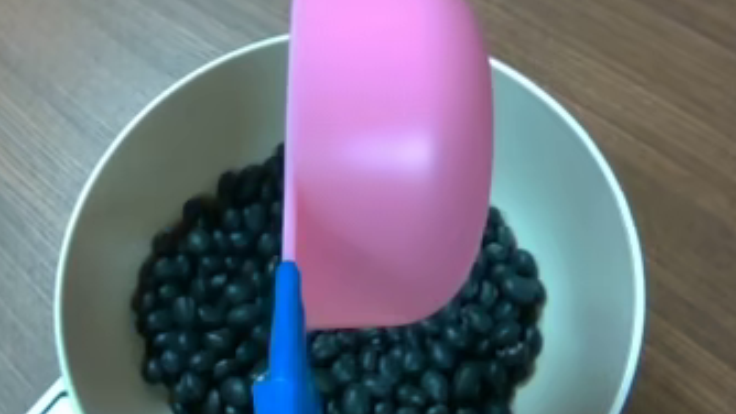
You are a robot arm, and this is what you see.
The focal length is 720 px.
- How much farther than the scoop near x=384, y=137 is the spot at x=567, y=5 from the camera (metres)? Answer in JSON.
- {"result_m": 0.265}
